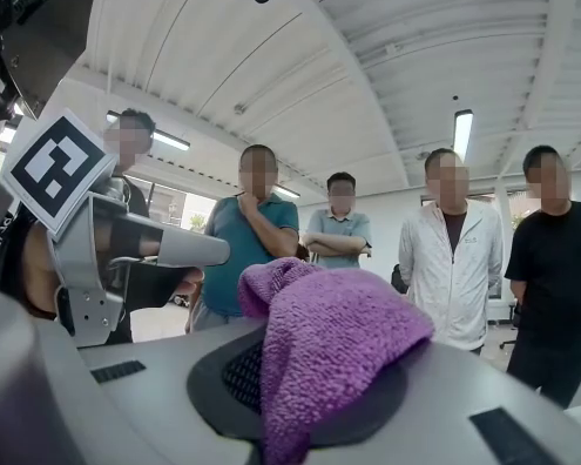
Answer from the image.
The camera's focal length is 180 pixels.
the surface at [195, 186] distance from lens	3.53 m
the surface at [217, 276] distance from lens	0.66 m
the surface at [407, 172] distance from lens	2.63 m
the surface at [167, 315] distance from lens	2.40 m
